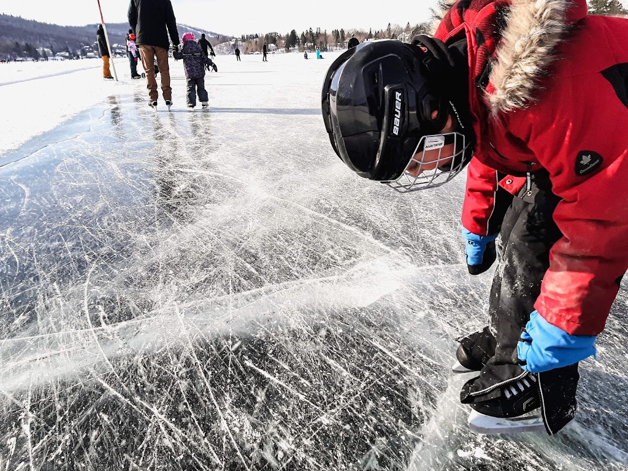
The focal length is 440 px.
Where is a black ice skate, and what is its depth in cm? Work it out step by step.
Position in the image: (520, 399)
Opposite edges: (462, 402), (574, 395)
Span in the image = sqrt((574 - 462)^2 + (402 - 395)^2) = 112 px
Physical span: about 21.6 cm
Depth = focal length * physical span / span in the image = 440 * 21.6 / 112 = 84.9 cm
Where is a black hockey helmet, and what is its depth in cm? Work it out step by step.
Position in the image: (384, 106)
Opposite edges: (367, 178), (397, 41)
Span in the image = sqrt((397 - 367)^2 + (178 - 41)^2) = 140 px
Physical span: about 24.6 cm
Depth = focal length * physical span / span in the image = 440 * 24.6 / 140 = 77.3 cm
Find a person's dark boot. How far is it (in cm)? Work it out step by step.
Position in the image: (474, 350)
Opposite edges: (457, 371), (490, 330)
Span in the image = sqrt((490 - 457)^2 + (371 - 330)^2) = 53 px
Physical span: about 11.6 cm
Depth = focal length * physical span / span in the image = 440 * 11.6 / 53 = 96.3 cm
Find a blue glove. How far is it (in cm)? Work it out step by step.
Position in the image: (551, 346)
Opposite edges: (517, 344), (595, 349)
Span in the image = sqrt((595 - 517)^2 + (349 - 344)^2) = 78 px
Physical span: about 13.3 cm
Depth = focal length * physical span / span in the image = 440 * 13.3 / 78 = 75.0 cm
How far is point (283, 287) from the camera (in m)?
1.224
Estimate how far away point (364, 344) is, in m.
1.011
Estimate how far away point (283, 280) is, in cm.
125.3
